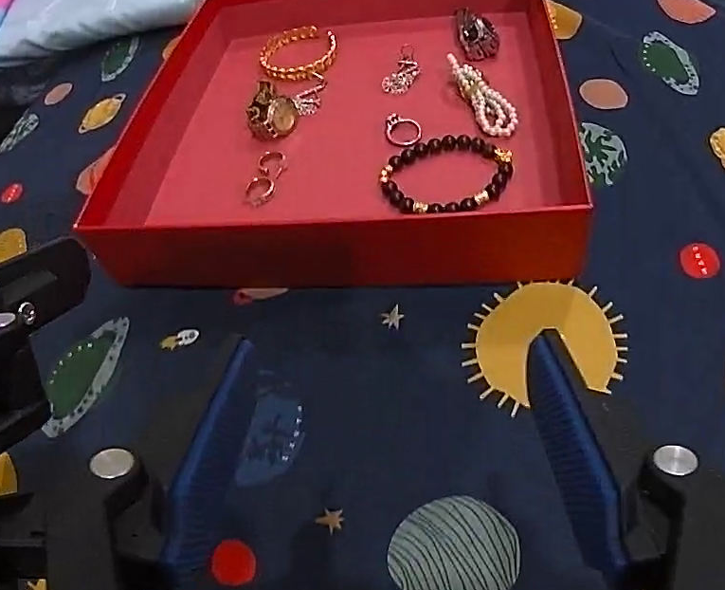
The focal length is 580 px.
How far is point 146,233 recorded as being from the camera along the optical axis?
0.260 meters

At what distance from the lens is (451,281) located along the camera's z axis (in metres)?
0.267

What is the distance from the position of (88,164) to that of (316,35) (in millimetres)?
193

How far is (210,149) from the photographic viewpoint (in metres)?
0.358

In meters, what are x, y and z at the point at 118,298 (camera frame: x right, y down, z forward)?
(-0.134, 0.005, 0.306)

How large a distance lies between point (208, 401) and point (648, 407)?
0.631 ft

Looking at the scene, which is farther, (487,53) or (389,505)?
(487,53)

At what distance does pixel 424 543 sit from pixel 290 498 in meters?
0.057

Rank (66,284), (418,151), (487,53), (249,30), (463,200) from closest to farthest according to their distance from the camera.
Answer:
(66,284) < (463,200) < (418,151) < (487,53) < (249,30)

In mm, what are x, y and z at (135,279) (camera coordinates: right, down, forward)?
(-121, -5, 298)

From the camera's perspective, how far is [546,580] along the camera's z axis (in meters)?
0.194

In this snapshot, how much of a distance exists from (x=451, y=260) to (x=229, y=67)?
0.845 feet

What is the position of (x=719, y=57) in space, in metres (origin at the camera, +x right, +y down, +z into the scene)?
(0.246, -0.155, 0.325)

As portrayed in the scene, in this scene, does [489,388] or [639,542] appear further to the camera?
[489,388]

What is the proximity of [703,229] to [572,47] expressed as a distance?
16.5cm

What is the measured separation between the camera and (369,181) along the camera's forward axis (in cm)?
31.7

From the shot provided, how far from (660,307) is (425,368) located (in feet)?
0.360

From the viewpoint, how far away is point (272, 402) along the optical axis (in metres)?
0.257

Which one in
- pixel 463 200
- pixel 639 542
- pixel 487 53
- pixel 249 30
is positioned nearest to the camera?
pixel 639 542

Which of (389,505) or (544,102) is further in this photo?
(544,102)

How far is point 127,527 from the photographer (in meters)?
0.070

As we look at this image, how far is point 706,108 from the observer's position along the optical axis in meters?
0.300

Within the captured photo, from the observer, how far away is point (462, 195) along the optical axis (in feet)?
0.975
